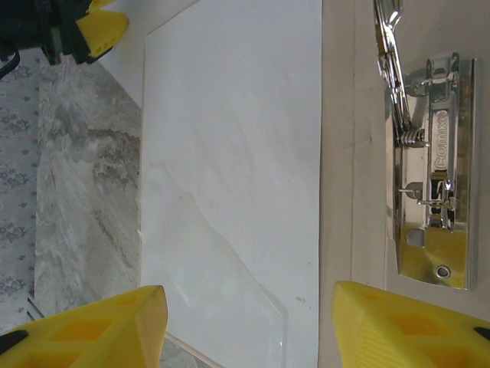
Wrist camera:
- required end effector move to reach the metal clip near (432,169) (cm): right: 8, up: 2, forward: 5
